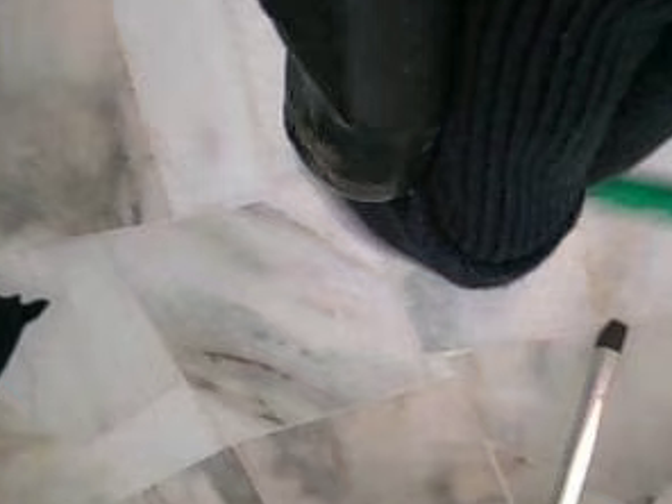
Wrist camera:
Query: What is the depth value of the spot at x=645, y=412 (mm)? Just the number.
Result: 1015
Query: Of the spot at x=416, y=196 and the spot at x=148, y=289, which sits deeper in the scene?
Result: spot at x=148, y=289
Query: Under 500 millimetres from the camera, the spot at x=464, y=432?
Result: No
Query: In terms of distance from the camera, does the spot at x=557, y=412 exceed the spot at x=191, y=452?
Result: No
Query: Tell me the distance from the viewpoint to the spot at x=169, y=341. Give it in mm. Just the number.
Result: 1096
